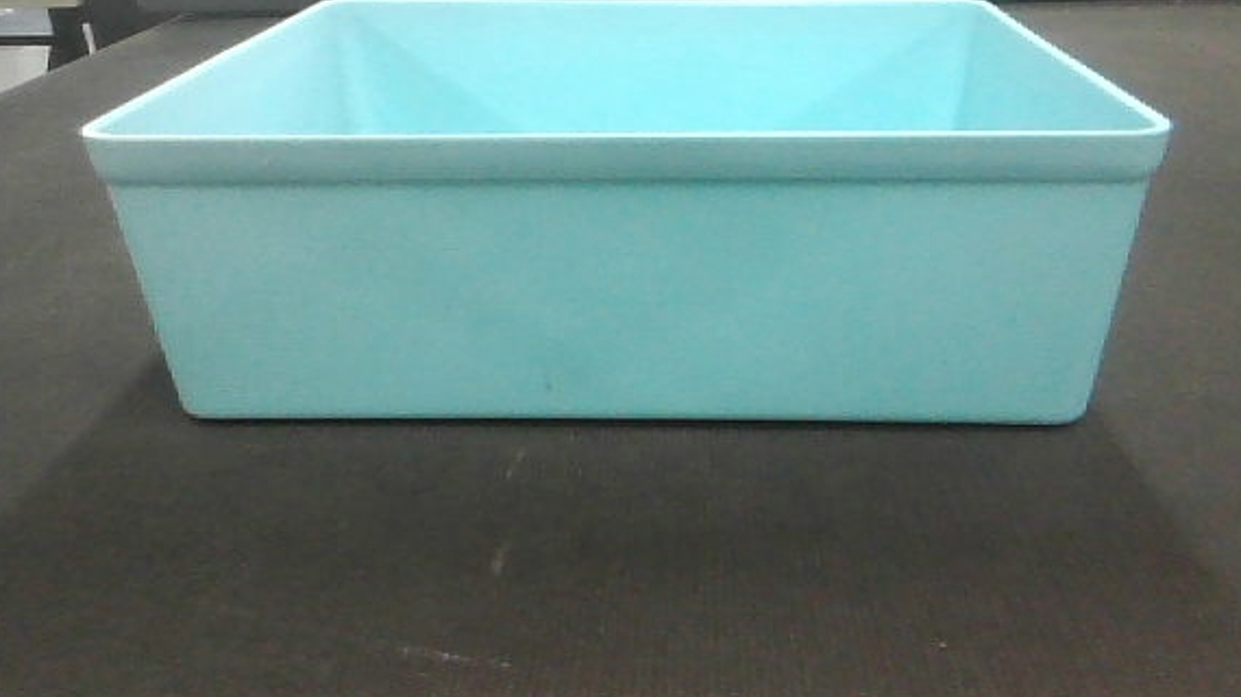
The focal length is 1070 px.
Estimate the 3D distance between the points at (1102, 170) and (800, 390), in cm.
11.1
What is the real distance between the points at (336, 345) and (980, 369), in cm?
20.5
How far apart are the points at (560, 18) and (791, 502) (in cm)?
30.2
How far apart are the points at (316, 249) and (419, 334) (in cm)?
4.1
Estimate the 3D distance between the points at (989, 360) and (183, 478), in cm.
25.4
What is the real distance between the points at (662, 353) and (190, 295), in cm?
14.9
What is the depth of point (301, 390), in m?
0.35
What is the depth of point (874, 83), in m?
0.53
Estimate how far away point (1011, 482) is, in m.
0.32
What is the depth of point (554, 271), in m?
0.33
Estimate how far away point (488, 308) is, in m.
0.34
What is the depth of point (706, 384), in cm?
34.4
